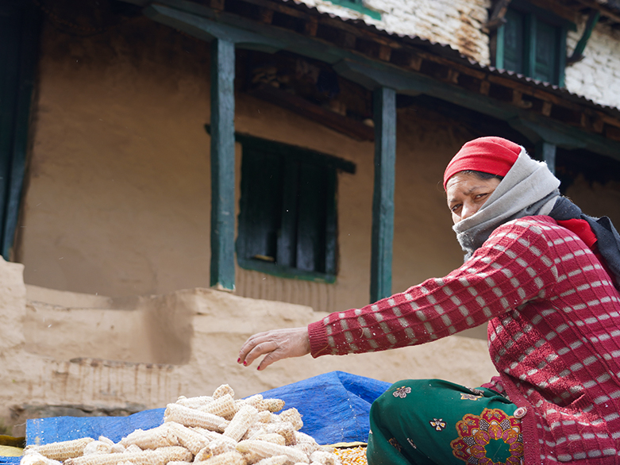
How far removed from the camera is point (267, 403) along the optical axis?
368cm

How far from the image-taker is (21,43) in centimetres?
705

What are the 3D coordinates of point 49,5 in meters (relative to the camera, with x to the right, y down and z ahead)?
(-2.33, -2.04, 7.01)

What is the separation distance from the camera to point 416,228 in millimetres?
9585

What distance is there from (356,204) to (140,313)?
11.7 ft

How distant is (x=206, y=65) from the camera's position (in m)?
7.97

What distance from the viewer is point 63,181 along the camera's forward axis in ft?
23.2

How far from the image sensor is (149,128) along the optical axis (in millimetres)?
7683

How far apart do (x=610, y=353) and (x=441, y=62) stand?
17.4ft

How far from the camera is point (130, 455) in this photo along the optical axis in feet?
9.08

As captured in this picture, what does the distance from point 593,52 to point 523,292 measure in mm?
10031

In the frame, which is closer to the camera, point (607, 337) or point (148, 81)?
point (607, 337)

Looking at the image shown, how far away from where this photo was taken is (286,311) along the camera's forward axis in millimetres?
6042

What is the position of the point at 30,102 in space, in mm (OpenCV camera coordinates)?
(-2505, -1163, 7035)

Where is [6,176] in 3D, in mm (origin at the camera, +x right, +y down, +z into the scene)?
(-2665, -491, 6911)

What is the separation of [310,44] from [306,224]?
2.43 meters

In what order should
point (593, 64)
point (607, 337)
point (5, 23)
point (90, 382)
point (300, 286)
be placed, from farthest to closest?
point (593, 64)
point (300, 286)
point (5, 23)
point (90, 382)
point (607, 337)

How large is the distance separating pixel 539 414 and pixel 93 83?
19.5ft

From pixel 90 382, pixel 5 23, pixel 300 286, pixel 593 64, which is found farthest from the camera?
pixel 593 64

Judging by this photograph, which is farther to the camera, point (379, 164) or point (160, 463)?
point (379, 164)

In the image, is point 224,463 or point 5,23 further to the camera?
point 5,23

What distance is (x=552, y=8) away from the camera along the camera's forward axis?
1090cm

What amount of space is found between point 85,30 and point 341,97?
292 centimetres
